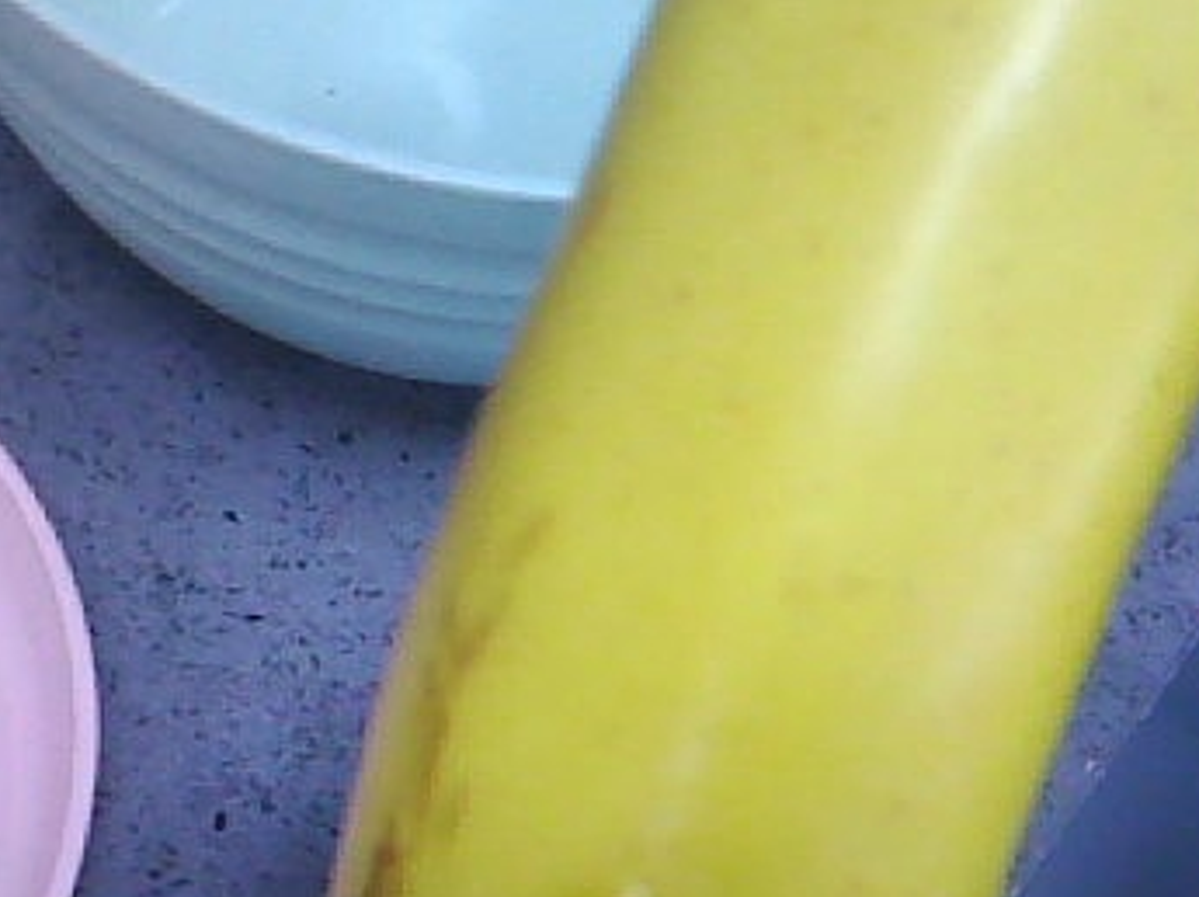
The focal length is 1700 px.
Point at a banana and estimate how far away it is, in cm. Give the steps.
Pixel: (835, 415)
Edges: (405, 632), (1019, 832)
Apparent size = sqrt((1019 - 405)**2 + (832 - 632)**2) = 646 px
Actual size ~ 3.6 cm
Distance from the camera = focal length * actual size / apparent size = 1700 * 3.6 / 646 = 9.5 cm
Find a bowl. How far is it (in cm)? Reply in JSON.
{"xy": [380, 74], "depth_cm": 35.3}
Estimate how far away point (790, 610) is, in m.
0.086
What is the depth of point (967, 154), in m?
0.087
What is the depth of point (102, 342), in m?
0.316
